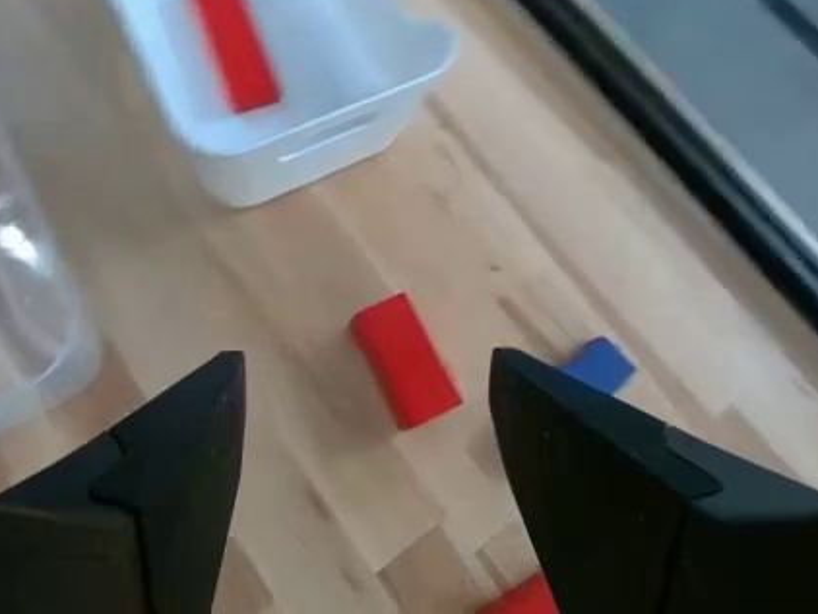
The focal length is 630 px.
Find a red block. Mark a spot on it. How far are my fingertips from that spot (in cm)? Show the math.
Where the fingertips would meet: at (378, 374), depth: about 10.9 cm
Red block: at (392, 339), depth: about 30.1 cm
Forward = object depth - fingertip depth = 30.1 - 10.9 = 19.2 cm
Right of the fingertips: about 2.5 cm
Down from the fingertips: about 1.6 cm
Straight-line distance = sqrt(forward^2 + right^2 + down^2) = sqrt(19.2^2 + 2.5^2 + 1.6^2) = 19.4 cm
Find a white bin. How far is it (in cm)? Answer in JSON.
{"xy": [357, 59], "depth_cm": 38.1}
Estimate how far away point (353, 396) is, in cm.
32.0
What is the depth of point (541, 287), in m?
0.347
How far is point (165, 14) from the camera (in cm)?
37.7
